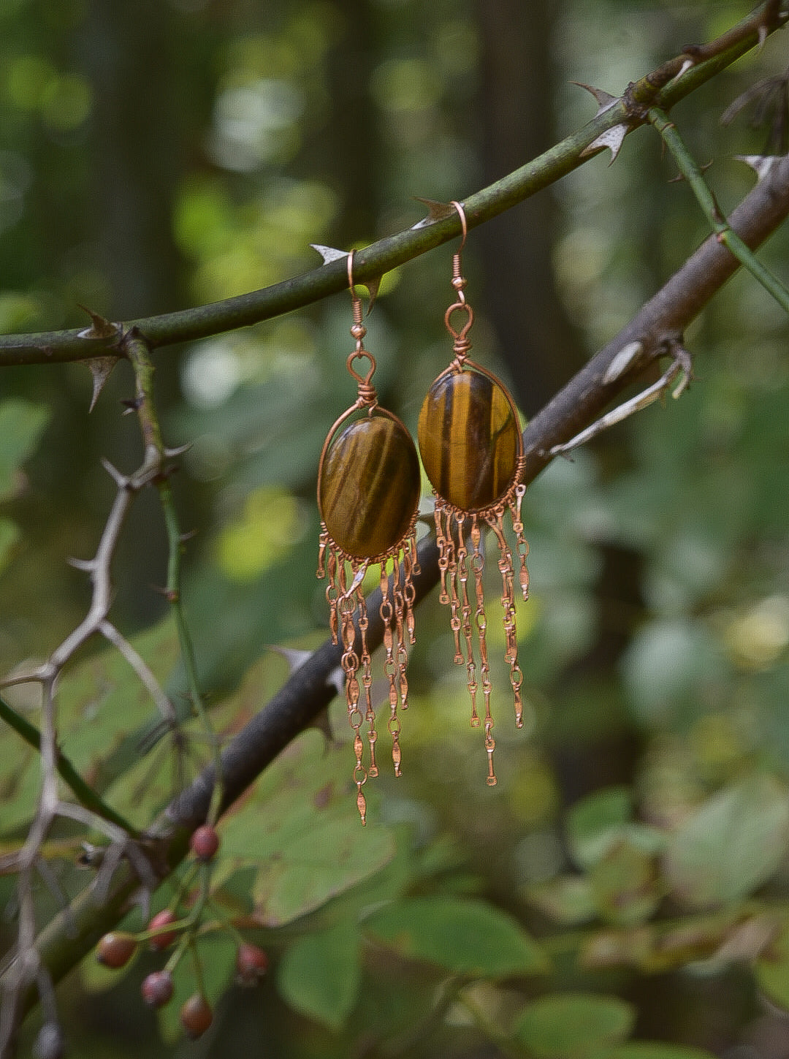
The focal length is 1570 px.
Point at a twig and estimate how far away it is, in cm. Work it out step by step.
Pixel: (174, 530)
Edge pixels: (136, 330), (212, 822)
Size in the image = sqrt((212 - 136)^2 + (822 - 330)^2) = 498 px
Actual size ≈ 7.7 cm
Distance from the camera = focal length * actual size / size in the image = 1570 * 7.7 / 498 = 24.3 cm
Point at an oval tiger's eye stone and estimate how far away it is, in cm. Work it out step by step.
Pixel: (370, 486)
Edge pixels: (360, 558), (379, 415)
Size in the image = sqrt((379 - 360)^2 + (558 - 415)^2) = 144 px
Actual size ≈ 2.6 cm
Distance from the camera = focal length * actual size / size in the image = 1570 * 2.6 / 144 = 28.3 cm
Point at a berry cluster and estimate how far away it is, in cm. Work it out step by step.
Pixel: (166, 936)
Edge pixels: (188, 1035), (198, 828)
Size in the image = sqrt((198 - 188)^2 + (1035 - 828)^2) = 207 px
Actual size ≈ 3.6 cm
Distance from the camera = focal length * actual size / size in the image = 1570 * 3.6 / 207 = 27.3 cm
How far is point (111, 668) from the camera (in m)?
0.38
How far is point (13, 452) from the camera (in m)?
0.39
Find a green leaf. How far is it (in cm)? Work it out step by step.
Pixel: (303, 832)
Edge pixels: (280, 926), (324, 739)
Size in the image = sqrt((324 - 280)^2 + (926 - 739)^2) = 192 px
Actual size ≈ 4.0 cm
Distance from the camera = focal length * actual size / size in the image = 1570 * 4.0 / 192 = 32.7 cm
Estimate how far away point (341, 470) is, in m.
0.29
